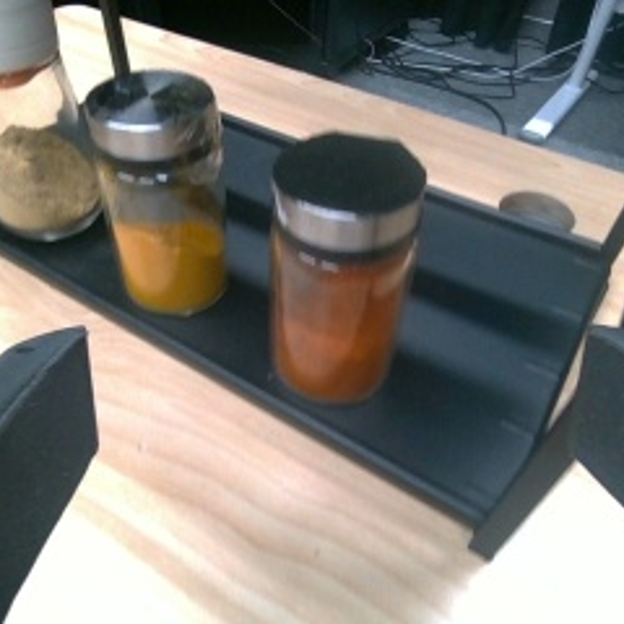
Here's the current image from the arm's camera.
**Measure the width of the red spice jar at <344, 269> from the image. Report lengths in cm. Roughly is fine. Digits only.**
5

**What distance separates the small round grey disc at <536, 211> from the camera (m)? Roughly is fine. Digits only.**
0.37

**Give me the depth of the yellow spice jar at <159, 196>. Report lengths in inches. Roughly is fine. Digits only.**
9

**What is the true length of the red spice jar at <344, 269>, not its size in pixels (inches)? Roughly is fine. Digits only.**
4

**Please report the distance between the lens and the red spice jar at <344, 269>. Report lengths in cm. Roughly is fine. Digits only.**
20

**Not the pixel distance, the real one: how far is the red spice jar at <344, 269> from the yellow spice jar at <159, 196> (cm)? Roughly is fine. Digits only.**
9

